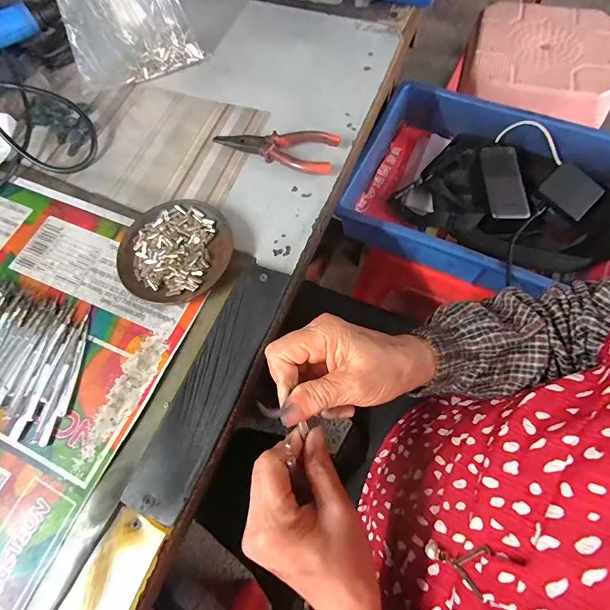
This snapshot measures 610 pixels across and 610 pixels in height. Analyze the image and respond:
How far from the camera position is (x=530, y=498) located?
0.209 metres

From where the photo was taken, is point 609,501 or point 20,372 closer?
point 609,501

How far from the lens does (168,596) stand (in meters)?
0.774

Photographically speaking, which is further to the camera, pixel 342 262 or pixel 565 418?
pixel 342 262

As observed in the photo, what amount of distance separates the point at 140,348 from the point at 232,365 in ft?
0.305

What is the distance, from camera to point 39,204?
401mm

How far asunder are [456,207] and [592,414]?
40.0 cm

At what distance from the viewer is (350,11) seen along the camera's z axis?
1.705 ft

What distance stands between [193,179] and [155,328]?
0.182 meters

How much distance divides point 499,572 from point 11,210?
55.6 centimetres

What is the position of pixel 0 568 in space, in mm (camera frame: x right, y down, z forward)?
(-230, 199, 263)

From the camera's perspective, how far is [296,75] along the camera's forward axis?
0.477 m

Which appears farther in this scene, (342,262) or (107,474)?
(342,262)

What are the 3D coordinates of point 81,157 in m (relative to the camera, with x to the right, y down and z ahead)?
(-0.273, -0.180, 0.426)

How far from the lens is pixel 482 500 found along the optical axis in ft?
0.756

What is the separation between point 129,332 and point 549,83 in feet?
2.839

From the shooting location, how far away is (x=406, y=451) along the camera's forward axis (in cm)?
34.6

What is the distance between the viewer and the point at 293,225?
0.377 metres

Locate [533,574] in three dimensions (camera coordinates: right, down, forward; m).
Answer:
(0.122, 0.144, 0.187)

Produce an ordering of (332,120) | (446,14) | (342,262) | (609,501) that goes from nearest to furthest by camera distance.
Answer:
(609,501), (332,120), (342,262), (446,14)

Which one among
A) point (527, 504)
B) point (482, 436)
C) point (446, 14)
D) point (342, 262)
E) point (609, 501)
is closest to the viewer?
point (609, 501)

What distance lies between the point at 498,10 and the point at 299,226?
80.9 cm

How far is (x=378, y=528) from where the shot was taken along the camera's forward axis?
32.9 centimetres
